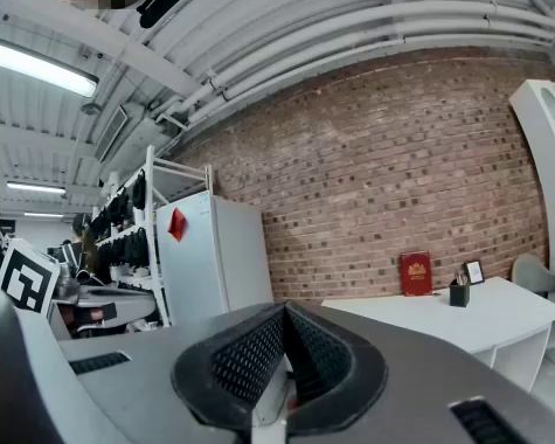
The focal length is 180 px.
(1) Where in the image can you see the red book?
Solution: (415, 273)
